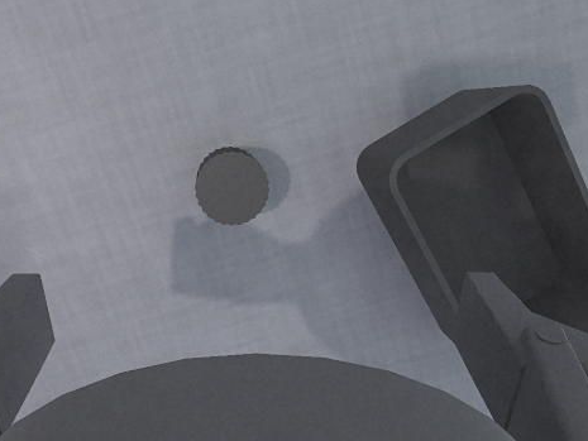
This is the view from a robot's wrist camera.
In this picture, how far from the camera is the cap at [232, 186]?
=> 18.5 cm
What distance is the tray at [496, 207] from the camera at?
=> 22.7 cm
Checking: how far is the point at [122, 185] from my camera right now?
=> 20.6 cm
